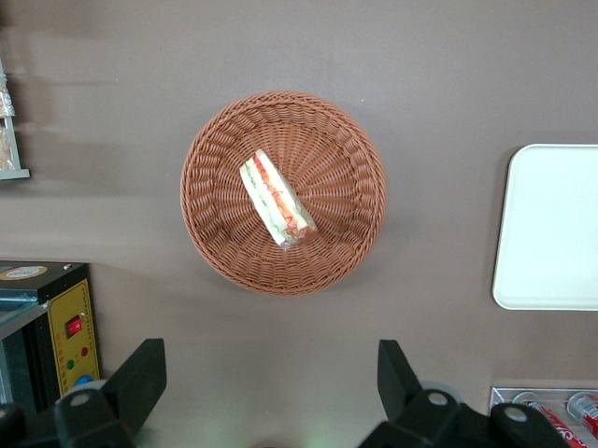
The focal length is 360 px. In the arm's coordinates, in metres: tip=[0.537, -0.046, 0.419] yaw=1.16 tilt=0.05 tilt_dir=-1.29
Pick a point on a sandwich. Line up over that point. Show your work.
Sandwich: pixel (277, 200)
Going straight down, the gripper lands at: (299, 224)
Error right in the picture ≈ -0.029 m
Error up in the picture ≈ 0.027 m
Picture right, in the arm's axes = (cos(yaw), sin(yaw)) = (cos(1.16), sin(1.16)) = (0.399, 0.917)
Picture up, in the arm's axes = (-sin(yaw), cos(yaw)) = (-0.917, 0.399)
Move = error right × picture right + error up × picture up = -0.029 × (0.399, 0.917) + 0.027 × (-0.917, 0.399) = (-0.036, -0.016) m
New position = tip + move = (0.537, -0.046) + (-0.036, -0.016) = (0.501, -0.062) m
Length of the move = √((-0.036)² + (-0.016)²) = 0.039 m
Lined up already (within 0.02 m)? 0.039 ≥ 0.02, so no
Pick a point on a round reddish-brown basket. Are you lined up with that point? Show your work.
Round reddish-brown basket: pixel (224, 233)
Going straight down, the gripper lands at: (299, 224)
Error right in the picture ≈ -0.121 m
Error up in the picture ≈ -0.035 m
Picture right, in the arm's axes = (cos(yaw), sin(yaw)) = (cos(1.16), sin(1.16)) = (0.399, 0.917)
Picture up, in the arm's axes = (-sin(yaw), cos(yaw)) = (-0.917, 0.399)
Move = error right × picture right + error up × picture up = -0.121 × (0.399, 0.917) + (-0.035) × (-0.917, 0.399) = (-0.016, -0.125) m
New position = tip + move = (0.537, -0.046) + (-0.016, -0.125) = (0.521, -0.171) m
Length of the move = √((-0.016)² + (-0.125)²) = 0.126 m
Lined up (within 0.02 m)? 0.126 ≥ 0.02, so no
